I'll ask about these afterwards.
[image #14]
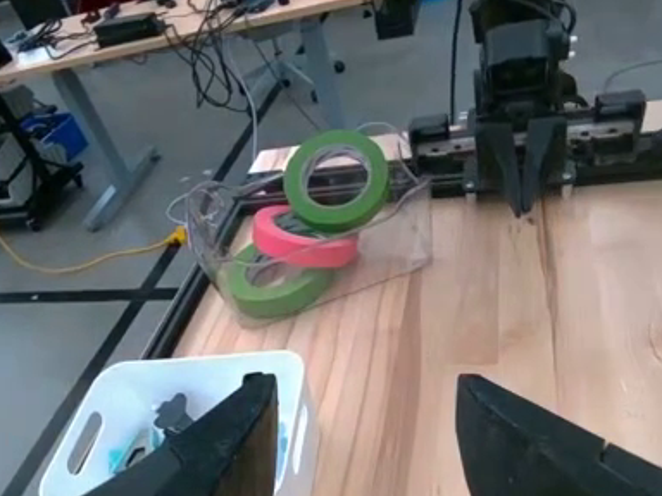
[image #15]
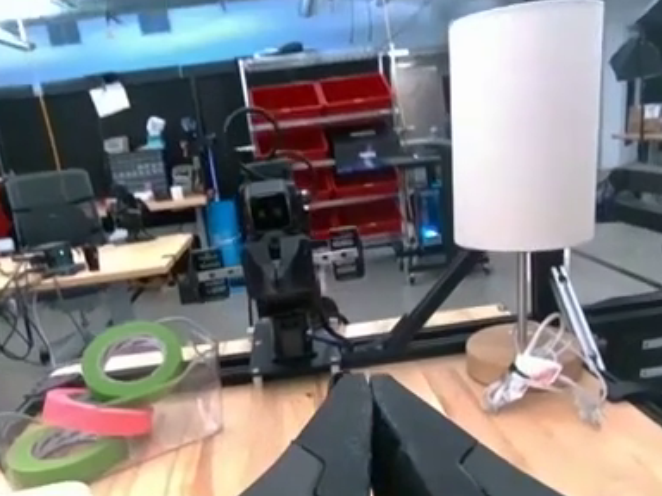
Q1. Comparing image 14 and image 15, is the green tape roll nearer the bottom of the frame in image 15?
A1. Yes.

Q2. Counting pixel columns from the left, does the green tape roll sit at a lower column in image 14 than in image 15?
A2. No.

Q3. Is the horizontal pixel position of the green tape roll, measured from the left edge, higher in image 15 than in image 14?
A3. No.

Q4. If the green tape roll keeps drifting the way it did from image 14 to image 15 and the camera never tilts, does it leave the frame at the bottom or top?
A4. Bottom.

